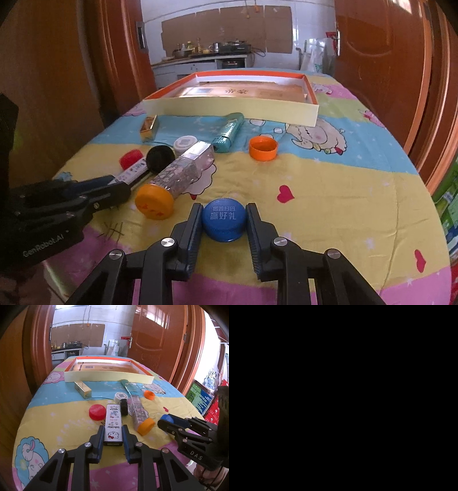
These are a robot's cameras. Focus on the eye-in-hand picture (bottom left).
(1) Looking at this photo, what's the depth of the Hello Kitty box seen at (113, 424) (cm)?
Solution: 12.1 cm or so.
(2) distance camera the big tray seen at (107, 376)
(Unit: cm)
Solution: 24.8 cm.
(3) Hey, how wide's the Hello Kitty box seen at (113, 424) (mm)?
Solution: The Hello Kitty box seen at (113, 424): about 23 mm.
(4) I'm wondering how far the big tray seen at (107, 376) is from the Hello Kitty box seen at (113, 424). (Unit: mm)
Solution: I'd say 168 mm.
